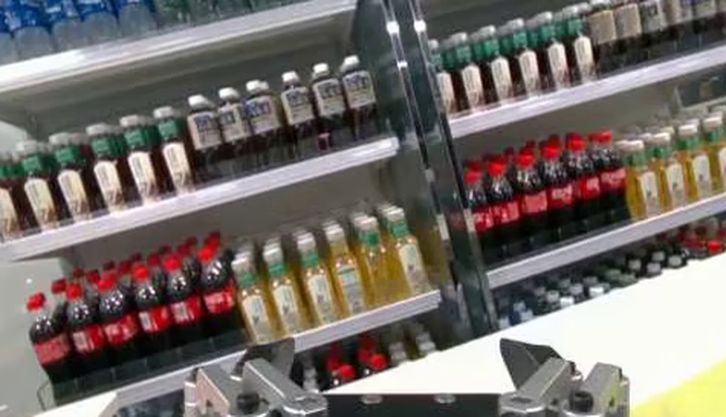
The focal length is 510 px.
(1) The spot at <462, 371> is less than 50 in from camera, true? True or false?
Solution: true
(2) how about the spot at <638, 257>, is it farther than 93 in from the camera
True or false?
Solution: false
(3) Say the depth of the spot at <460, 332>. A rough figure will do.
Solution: 43 in
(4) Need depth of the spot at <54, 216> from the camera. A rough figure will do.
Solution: 42 in
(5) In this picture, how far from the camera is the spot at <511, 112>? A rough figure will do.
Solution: 46 in
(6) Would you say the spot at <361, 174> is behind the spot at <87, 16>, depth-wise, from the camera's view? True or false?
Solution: true
